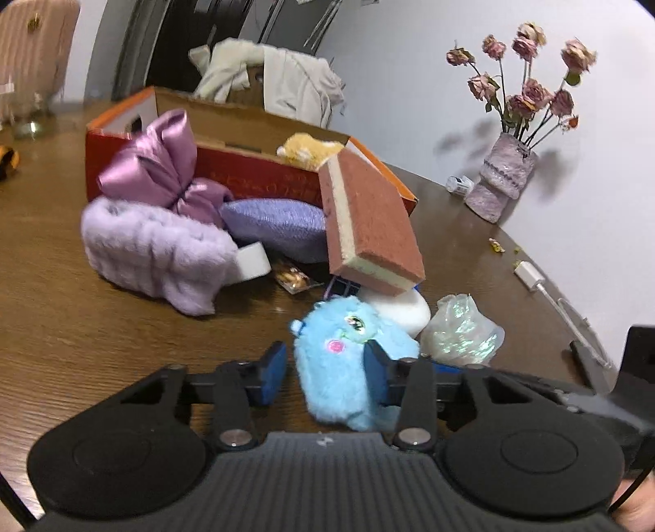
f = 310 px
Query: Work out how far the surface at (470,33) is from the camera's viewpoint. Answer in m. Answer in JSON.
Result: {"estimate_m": 0.843}
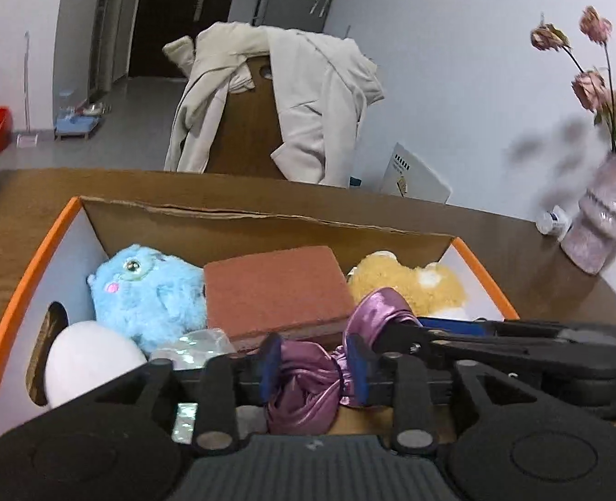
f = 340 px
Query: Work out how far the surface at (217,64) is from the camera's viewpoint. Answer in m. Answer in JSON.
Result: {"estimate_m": 0.768}
